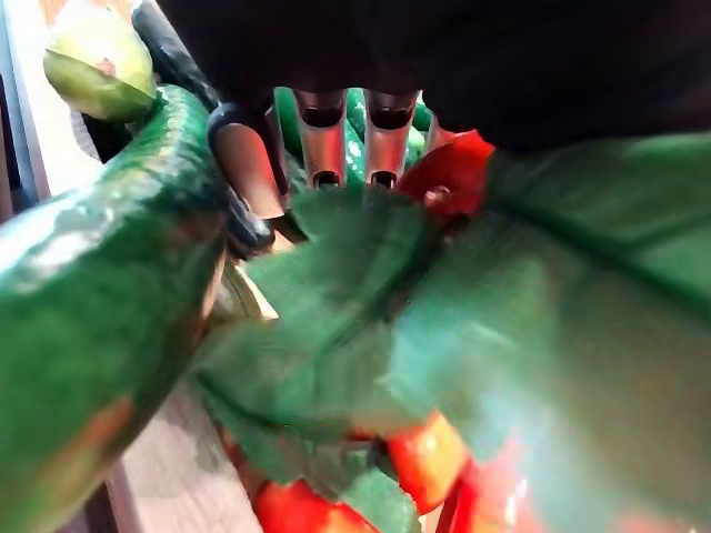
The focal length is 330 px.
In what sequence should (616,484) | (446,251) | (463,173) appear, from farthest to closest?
(463,173) → (446,251) → (616,484)

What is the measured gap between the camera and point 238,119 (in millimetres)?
70

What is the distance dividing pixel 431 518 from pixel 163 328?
119mm

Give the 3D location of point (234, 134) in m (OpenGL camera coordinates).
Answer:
(-0.028, 0.031, -0.073)

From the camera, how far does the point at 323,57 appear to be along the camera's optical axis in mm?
54

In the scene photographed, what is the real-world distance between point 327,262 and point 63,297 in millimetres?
44

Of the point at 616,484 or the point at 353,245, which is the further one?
the point at 353,245

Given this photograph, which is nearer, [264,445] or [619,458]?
[619,458]

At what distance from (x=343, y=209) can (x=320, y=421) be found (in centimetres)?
4.7

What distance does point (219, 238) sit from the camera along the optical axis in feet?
0.262

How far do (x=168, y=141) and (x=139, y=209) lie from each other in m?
0.044

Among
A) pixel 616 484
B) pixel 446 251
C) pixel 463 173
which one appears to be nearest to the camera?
pixel 616 484

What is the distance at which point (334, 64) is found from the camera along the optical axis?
5.5 centimetres

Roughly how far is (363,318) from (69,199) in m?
0.057

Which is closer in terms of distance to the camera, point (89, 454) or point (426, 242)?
point (89, 454)

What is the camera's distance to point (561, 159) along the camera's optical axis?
0.049m

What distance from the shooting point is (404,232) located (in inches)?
2.85

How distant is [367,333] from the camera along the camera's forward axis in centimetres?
6.5

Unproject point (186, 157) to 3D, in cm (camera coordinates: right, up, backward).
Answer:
(-4.8, 3.2, -8.9)

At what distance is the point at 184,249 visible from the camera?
0.068 metres

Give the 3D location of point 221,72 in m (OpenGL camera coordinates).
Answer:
(-0.026, 0.037, -0.060)

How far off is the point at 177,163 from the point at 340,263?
0.048 meters

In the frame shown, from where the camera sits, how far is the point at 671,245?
43mm
